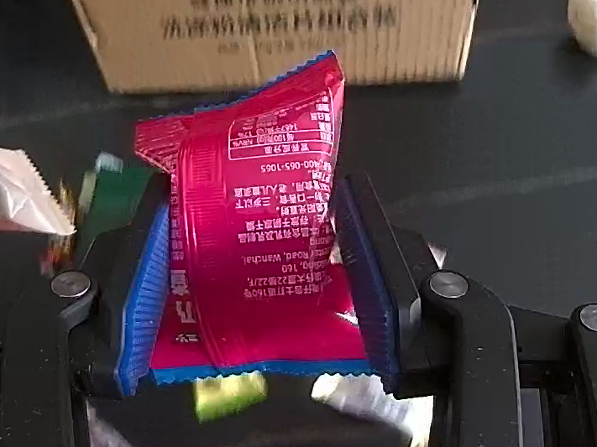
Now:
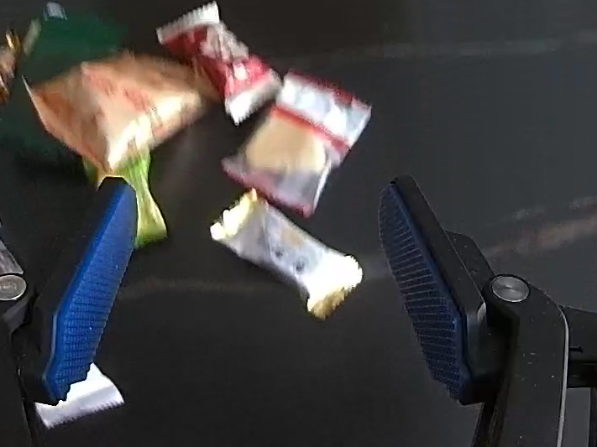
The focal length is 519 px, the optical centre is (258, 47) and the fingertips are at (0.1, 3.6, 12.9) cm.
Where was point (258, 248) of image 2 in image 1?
[361, 402]
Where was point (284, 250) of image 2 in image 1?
[385, 401]
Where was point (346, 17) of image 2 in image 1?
[408, 161]
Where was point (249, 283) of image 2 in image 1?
[348, 431]
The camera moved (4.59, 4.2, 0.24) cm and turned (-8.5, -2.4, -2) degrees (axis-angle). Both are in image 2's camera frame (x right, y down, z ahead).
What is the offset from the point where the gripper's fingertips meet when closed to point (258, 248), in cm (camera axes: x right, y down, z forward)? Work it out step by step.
Match in image 1: (361, 402)
Lens distortion: too large to triangulate
Estimated depth ≈ 19.4 cm
Right of the camera ≈ 0.0 cm
Down from the camera ≈ 7.9 cm
From the fingertips = (right, down, depth) − fingertips = (0.0, 7.9, 19.4) − (0.1, 3.6, 12.9) = (-0.1, 4.3, 6.5) cm
If I closed now, would that point be between the fingertips? no
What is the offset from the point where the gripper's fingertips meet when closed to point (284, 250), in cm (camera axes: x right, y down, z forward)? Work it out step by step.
Match in image 1: (385, 401)
Lens distortion: too large to triangulate
Estimated depth ≈ 18.9 cm
Right of the camera ≈ 1.0 cm
Down from the camera ≈ 7.8 cm
From the fingertips = (right, down, depth) − fingertips = (1.0, 7.8, 18.9) − (0.1, 3.6, 12.9) = (0.9, 4.2, 6.0) cm
If I closed now, would that point be between the fingertips? no
